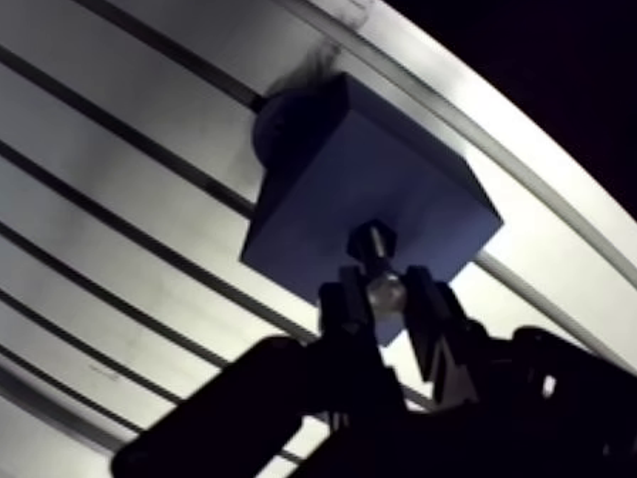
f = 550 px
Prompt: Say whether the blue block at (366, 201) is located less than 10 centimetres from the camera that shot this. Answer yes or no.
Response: no

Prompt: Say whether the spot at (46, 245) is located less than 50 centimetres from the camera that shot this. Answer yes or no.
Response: yes

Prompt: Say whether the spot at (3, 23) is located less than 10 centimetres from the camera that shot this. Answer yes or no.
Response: no

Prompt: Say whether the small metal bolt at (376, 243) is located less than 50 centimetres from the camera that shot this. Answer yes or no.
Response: yes

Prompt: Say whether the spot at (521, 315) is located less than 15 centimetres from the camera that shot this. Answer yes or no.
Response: no

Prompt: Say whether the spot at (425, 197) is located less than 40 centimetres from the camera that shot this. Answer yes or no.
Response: yes

